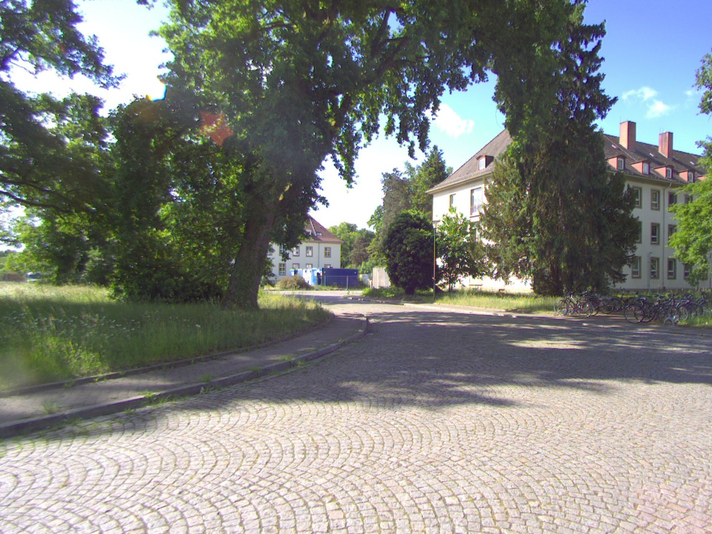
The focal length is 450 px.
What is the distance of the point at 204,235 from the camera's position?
63.0 feet

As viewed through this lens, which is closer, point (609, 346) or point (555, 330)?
point (609, 346)

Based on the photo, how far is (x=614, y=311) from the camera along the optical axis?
20.1 metres

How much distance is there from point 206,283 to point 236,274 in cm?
720

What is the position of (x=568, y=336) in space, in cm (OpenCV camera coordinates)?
(549, 172, 1131)

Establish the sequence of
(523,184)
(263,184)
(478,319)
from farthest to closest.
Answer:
1. (523,184)
2. (478,319)
3. (263,184)

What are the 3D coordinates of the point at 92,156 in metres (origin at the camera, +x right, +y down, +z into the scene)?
(-10.68, -4.32, 19.23)

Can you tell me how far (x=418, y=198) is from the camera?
188 feet

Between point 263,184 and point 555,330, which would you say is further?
point 555,330

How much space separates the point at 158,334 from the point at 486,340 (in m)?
7.27

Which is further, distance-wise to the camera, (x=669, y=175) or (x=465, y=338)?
(x=669, y=175)

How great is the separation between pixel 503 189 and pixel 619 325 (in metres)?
15.7

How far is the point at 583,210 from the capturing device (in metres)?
25.1

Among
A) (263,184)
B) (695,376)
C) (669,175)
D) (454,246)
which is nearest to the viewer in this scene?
(695,376)

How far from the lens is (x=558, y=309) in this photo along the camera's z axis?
20.8 m

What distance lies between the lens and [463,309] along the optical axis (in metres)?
21.1

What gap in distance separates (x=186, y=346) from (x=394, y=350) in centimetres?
408

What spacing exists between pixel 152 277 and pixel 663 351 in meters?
20.3

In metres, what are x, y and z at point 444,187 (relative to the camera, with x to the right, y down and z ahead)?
(10.33, -8.87, 52.35)

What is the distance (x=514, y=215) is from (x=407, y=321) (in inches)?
602

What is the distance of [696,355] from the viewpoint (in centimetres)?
826

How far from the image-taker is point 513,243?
26.6 m

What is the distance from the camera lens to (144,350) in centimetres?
817
